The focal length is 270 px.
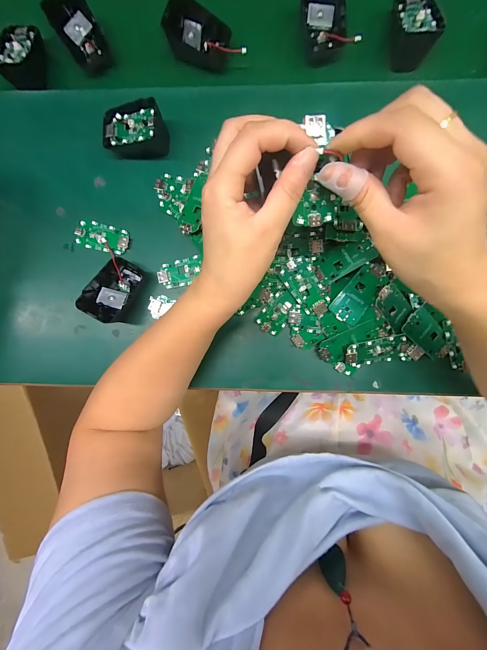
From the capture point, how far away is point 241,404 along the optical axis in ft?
1.59

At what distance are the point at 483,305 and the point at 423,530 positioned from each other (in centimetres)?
14.8

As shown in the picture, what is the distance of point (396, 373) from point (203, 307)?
231 millimetres

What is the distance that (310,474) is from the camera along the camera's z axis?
0.22 metres

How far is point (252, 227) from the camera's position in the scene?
0.17 meters

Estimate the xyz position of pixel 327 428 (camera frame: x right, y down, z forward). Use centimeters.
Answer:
(10.3, 12.5, 32.5)

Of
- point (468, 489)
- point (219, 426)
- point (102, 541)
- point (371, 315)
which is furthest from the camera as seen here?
point (219, 426)

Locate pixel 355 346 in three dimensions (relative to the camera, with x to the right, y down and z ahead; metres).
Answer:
(0.117, 0.023, 0.278)

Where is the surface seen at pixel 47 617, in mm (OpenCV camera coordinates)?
(-103, 155, 141)

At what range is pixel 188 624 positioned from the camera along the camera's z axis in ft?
0.44

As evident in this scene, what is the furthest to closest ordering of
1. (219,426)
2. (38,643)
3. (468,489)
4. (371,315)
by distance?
(219,426) > (468,489) > (371,315) > (38,643)

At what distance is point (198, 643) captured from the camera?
13.3 cm

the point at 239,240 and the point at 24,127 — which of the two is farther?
the point at 24,127

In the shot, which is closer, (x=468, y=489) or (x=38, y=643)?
(x=38, y=643)

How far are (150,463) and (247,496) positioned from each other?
0.10 m

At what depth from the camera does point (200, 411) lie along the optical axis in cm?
63.5

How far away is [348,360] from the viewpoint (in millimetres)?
282

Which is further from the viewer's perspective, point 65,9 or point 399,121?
point 65,9

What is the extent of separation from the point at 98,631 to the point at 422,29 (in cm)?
54.3

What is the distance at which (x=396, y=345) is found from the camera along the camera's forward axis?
0.28m

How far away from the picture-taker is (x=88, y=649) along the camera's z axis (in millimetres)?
130

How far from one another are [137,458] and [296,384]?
177 mm

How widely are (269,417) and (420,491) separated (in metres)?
0.21
